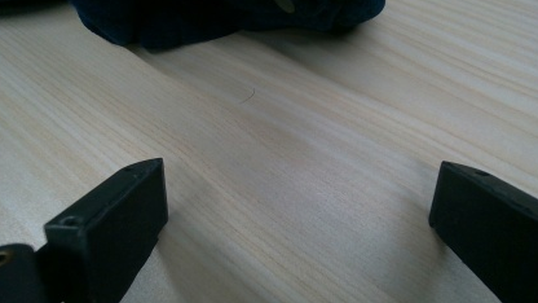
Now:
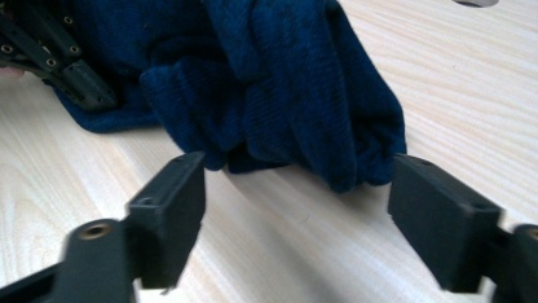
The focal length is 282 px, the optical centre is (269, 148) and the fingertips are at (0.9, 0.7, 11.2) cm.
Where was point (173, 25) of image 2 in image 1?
out of view
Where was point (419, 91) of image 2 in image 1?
out of view
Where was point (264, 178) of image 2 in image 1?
[190, 53]
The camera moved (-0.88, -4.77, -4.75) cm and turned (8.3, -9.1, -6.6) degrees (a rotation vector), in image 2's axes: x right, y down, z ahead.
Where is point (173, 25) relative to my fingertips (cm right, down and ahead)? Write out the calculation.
Match in image 1: out of view, so can't triangulate
Depth ≈ 16.4 cm
Right of the camera = (x - centre x) * depth / focal length = (173 - 269) * 16.4 / 282 = -5.6 cm
Down from the camera = (y - centre y) * depth / focal length = (25 - 148) * 16.4 / 282 = -7.2 cm
From the fingertips = (right, down, depth) - fingertips = (-5.6, -7.2, 16.4) - (0.9, 0.7, 11.2) = (-6.5, -7.9, 5.2) cm
Is that point where the fingertips would close? no
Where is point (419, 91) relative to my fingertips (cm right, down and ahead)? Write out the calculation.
Match in image 1: out of view, so can't triangulate
Depth ≈ 22.6 cm
Right of the camera = (x - centre x) * depth / focal length = (419 - 269) * 22.6 / 282 = 12.0 cm
Down from the camera = (y - centre y) * depth / focal length = (91 - 148) * 22.6 / 282 = -4.6 cm
From the fingertips = (right, down, depth) - fingertips = (12.0, -4.6, 22.6) - (0.9, 0.7, 11.2) = (11.1, -5.3, 11.4) cm
Is that point where the fingertips would close? no
